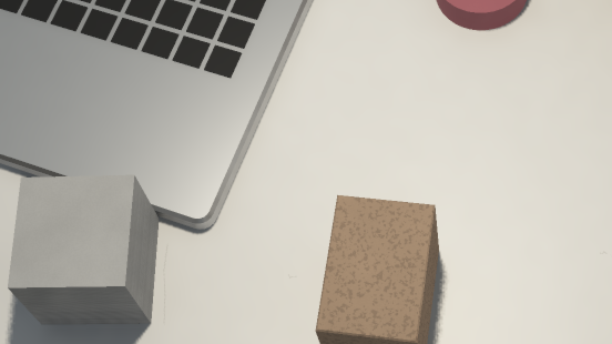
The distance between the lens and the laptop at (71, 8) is 79.5 cm.
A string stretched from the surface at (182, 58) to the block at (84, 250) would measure 13.9 cm.
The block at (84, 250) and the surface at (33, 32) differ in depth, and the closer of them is the block at (84, 250).
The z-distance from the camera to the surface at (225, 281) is 73.2 cm.
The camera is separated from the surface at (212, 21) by 78.1 cm.
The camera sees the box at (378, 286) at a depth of 65.7 cm.
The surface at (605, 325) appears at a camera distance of 69.9 cm.
